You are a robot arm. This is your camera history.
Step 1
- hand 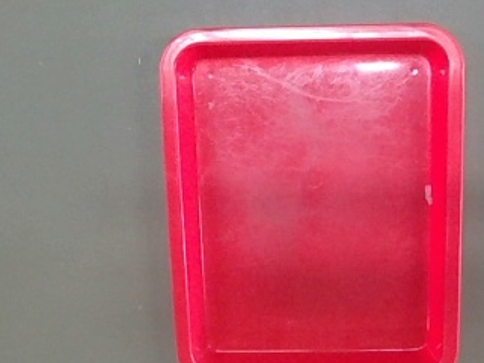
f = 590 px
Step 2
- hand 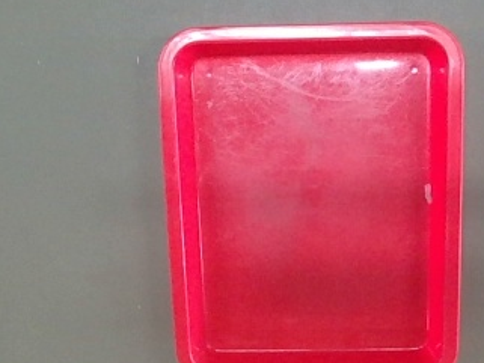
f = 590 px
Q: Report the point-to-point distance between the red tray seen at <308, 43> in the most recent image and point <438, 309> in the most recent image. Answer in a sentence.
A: The distance is about 27.5 centimeters.
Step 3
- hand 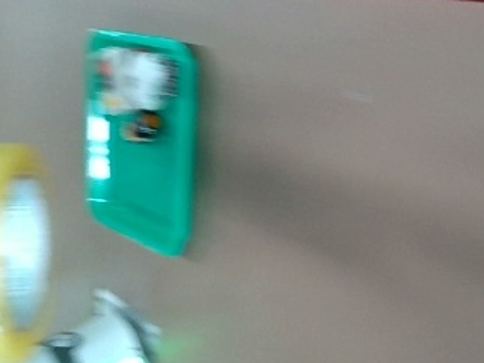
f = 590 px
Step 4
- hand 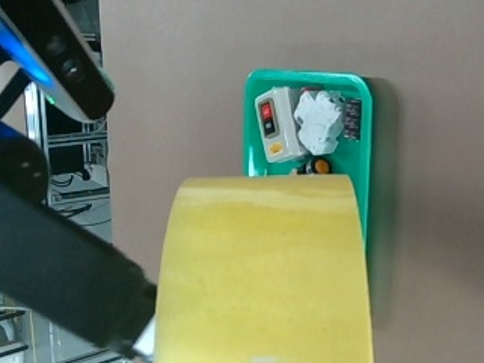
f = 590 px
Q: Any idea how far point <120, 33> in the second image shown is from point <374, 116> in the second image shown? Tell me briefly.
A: ~24.5 centimeters
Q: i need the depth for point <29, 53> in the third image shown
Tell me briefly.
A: 124.4 centimeters from the camera.
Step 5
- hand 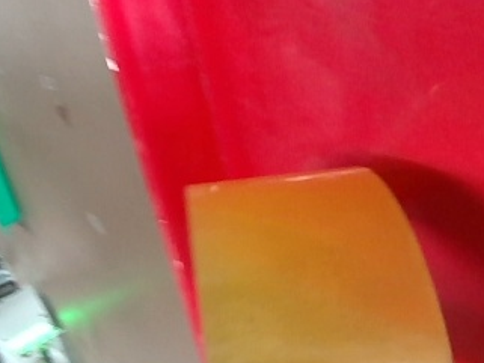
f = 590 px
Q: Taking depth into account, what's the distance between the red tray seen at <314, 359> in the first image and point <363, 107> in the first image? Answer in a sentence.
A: My estimate is 24.8 centimeters.
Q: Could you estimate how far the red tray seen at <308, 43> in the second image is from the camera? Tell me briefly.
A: Depth: 51.2 centimeters.
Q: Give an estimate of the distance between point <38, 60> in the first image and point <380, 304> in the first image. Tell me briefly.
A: roughly 39.7 centimeters
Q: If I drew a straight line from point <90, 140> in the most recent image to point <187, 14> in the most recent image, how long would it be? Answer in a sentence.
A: I'd say 23.9 centimeters.
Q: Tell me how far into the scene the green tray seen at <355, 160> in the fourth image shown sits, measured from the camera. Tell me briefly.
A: Around 75.1 centimeters.
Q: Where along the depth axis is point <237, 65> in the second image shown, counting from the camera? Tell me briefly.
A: Looks like 53.9 centimeters.
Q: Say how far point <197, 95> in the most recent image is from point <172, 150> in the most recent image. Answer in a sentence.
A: It comes to 2.6 centimeters.
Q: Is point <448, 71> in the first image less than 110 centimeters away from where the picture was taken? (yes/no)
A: Yes
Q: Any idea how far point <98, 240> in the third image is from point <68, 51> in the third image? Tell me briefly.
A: About 35.7 centimeters, straight-line.
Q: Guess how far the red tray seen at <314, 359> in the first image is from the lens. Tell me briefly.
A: Estimated at 56.3 centimeters.
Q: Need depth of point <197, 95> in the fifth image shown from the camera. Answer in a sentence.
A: The depth is 25.5 centimeters.
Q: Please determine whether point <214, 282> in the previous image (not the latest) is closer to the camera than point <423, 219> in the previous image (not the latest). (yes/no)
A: Yes
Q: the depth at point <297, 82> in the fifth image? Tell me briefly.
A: Maybe 19.5 centimeters.
